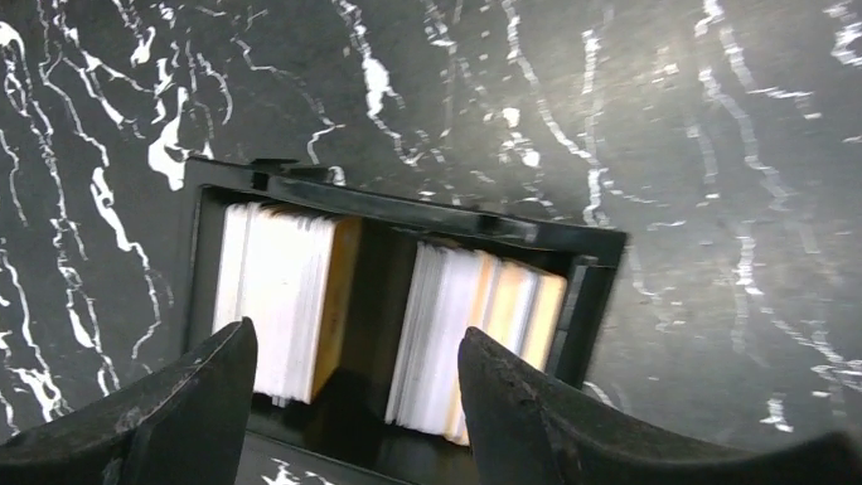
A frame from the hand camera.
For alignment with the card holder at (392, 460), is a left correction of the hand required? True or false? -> false
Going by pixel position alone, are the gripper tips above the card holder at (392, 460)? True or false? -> true
